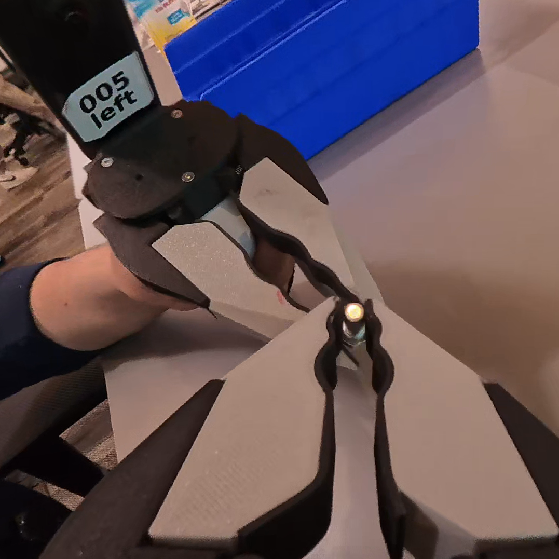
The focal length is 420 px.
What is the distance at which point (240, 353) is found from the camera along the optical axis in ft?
1.034

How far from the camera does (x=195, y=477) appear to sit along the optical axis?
72mm

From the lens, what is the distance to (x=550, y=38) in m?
0.389

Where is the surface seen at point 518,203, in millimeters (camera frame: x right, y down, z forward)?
(168, -49, 278)

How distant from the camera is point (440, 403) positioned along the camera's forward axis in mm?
81

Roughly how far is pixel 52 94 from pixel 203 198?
0.209ft

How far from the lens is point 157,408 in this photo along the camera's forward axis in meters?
0.319

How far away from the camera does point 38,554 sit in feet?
1.031

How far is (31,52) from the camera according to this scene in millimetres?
175

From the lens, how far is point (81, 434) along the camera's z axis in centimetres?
159.1

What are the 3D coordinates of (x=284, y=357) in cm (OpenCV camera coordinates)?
(0.2, 2.1, 10.3)

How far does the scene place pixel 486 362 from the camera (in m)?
0.213

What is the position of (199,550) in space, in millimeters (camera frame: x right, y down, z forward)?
(-12, 41, 60)
